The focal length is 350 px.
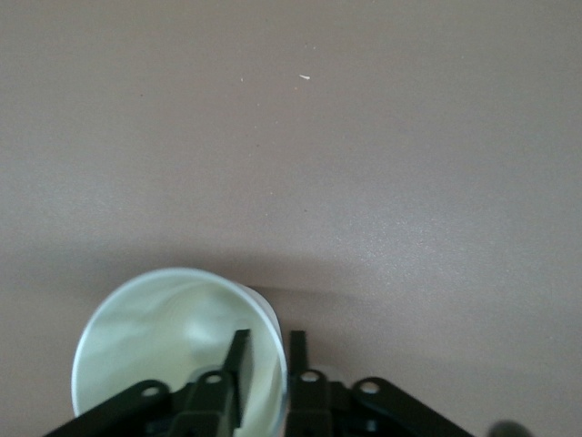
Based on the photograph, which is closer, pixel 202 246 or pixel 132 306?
pixel 132 306

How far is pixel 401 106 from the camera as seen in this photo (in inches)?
8.24

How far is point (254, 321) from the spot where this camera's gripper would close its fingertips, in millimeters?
32

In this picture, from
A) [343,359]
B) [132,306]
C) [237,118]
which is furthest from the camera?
[237,118]

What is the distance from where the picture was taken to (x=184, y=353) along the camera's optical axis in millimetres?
183

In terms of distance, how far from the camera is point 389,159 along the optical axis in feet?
0.675

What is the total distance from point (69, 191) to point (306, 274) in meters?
0.155

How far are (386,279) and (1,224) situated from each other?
0.236 m

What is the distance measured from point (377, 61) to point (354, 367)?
0.180 m

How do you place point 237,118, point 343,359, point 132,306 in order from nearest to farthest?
point 132,306 < point 343,359 < point 237,118

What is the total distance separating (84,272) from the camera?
210 mm

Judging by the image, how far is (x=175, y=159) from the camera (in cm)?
21.4

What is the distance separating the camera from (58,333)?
0.206 meters

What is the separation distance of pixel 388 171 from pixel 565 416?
159 mm

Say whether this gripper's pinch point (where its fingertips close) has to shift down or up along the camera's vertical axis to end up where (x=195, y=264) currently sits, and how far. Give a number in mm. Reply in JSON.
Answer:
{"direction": "up", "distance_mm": 34}

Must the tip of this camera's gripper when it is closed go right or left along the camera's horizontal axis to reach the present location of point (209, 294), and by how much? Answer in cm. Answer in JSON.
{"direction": "left", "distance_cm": 3.5}

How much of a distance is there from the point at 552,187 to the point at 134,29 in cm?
27.3

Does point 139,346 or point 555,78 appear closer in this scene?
point 139,346

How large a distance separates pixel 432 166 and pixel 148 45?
0.634 feet

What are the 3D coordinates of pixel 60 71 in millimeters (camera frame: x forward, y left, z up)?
(227, 151, 97)

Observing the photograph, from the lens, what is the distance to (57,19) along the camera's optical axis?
231 mm

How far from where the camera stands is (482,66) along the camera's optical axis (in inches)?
8.23

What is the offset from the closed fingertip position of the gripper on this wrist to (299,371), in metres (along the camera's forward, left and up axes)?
(-0.043, -0.013, 0.007)

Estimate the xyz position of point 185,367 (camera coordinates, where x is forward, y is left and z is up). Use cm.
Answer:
(18.2, 5.6, -7.6)

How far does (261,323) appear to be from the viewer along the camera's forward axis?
19.5 centimetres

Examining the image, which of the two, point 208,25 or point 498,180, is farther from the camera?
point 208,25

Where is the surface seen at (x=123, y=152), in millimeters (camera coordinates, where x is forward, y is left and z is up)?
(217, 106, 42)
